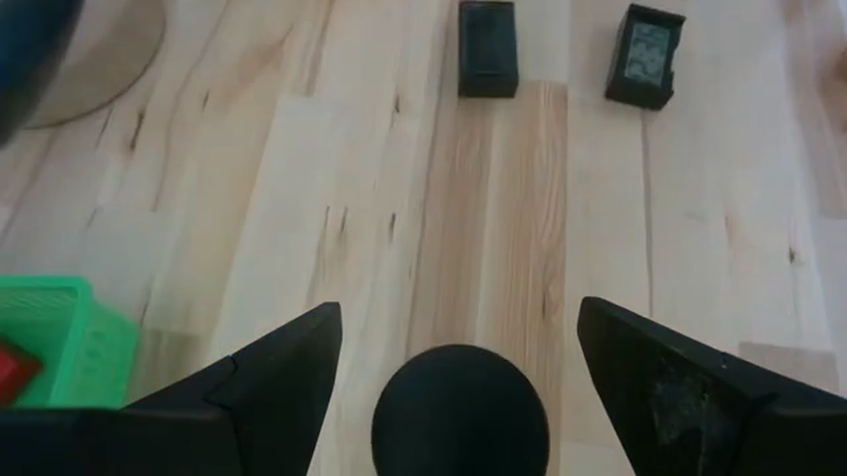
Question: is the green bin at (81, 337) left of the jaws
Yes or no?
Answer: yes

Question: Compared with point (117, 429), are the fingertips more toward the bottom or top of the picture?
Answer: top

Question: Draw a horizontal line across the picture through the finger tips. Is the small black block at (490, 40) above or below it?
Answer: above

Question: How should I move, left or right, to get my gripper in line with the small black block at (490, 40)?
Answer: right

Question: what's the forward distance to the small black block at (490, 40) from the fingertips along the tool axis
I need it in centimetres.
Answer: about 18.5 centimetres

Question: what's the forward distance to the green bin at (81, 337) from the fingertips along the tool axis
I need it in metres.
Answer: about 0.045 metres

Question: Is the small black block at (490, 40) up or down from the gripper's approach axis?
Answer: up

